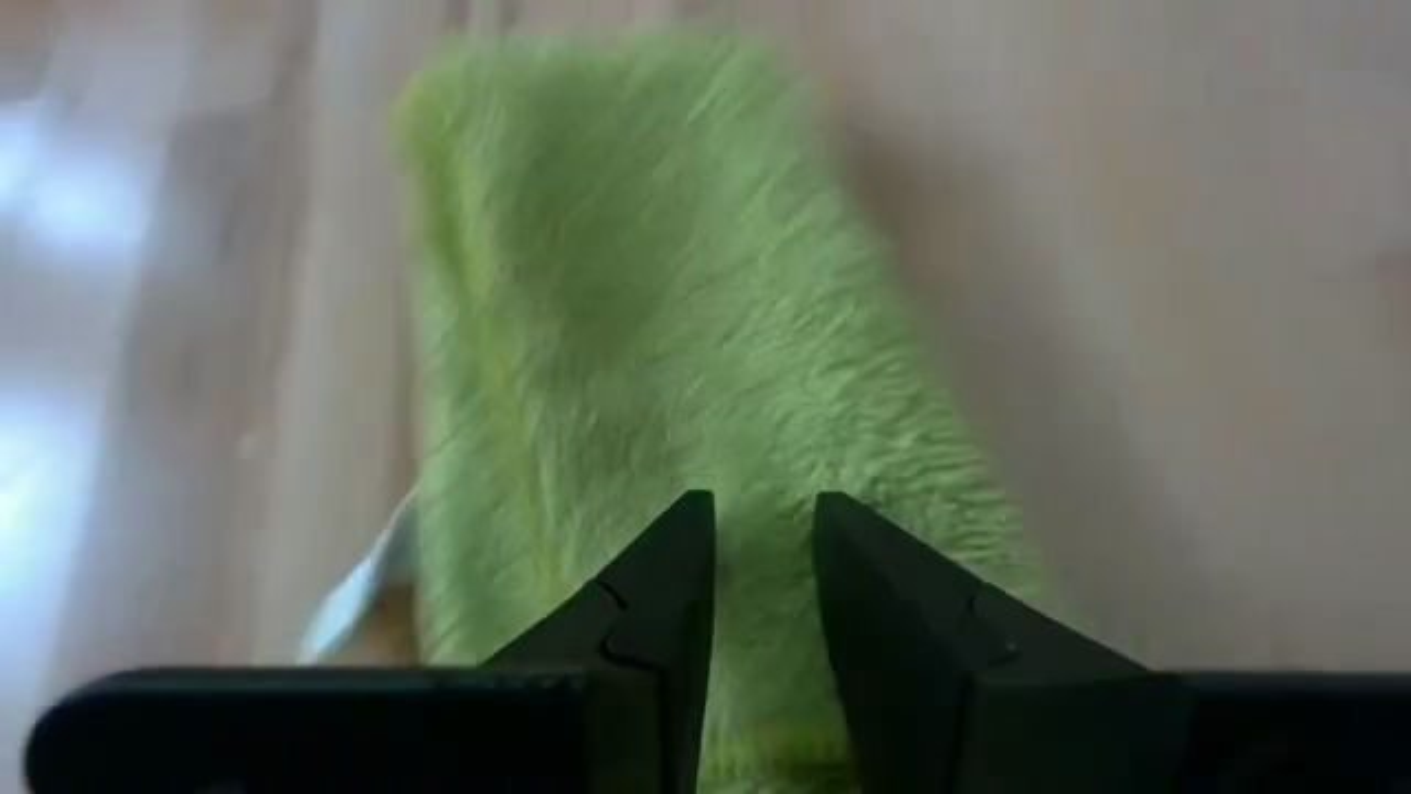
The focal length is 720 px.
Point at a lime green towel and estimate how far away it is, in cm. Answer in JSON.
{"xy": [669, 340], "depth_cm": 13.0}
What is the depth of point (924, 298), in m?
0.153
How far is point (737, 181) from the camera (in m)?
0.137
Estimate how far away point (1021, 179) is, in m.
0.161
